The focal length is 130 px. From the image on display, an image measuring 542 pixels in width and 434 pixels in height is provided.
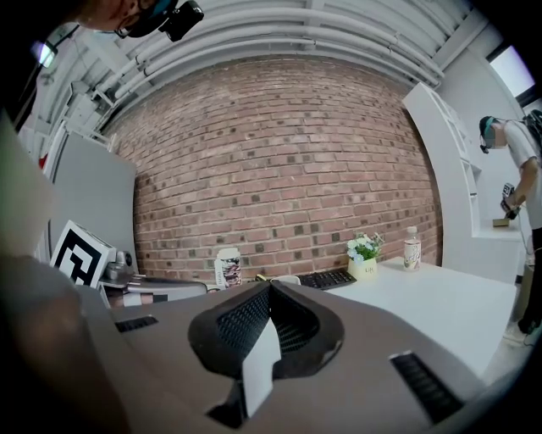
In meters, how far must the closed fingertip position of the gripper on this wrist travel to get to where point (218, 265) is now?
0.406

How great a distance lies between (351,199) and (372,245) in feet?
0.854

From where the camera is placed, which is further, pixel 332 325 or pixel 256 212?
pixel 256 212

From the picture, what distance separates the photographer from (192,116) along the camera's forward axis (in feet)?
2.078

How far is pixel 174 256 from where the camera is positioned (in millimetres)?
591

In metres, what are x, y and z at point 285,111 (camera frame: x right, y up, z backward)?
(0.082, 0.617, -0.616)

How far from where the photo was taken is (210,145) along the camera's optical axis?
616 mm

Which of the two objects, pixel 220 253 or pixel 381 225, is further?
pixel 381 225

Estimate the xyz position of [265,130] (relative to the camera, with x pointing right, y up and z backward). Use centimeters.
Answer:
(-3.3, 46.7, -61.2)

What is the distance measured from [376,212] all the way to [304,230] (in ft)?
1.370

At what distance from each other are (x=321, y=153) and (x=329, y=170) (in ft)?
0.341

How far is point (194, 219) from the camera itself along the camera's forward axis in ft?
1.960

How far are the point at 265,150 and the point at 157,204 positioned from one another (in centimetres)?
69.2

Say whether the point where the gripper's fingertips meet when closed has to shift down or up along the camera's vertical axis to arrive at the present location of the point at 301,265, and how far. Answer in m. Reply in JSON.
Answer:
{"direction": "down", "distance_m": 0.171}

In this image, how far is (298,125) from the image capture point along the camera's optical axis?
60.9 cm

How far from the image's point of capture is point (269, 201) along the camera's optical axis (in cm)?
59.1

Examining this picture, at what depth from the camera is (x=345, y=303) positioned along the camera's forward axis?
0.064 meters

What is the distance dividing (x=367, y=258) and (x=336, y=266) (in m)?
0.173

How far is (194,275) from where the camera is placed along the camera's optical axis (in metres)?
0.583

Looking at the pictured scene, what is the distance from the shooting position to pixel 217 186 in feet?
1.976

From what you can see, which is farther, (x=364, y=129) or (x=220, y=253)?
(x=364, y=129)

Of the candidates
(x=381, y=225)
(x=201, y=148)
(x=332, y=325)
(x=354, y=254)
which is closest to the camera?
(x=332, y=325)

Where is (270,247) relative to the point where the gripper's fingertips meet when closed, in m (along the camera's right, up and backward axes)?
(0.002, -0.086, -0.473)

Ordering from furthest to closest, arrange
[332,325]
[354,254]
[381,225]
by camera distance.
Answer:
[381,225]
[354,254]
[332,325]

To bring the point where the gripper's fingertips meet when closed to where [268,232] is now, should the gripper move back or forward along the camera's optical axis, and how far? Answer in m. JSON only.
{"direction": "forward", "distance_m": 0.477}

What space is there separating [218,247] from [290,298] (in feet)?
1.914

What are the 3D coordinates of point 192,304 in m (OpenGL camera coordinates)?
(-0.047, -0.052, -0.061)
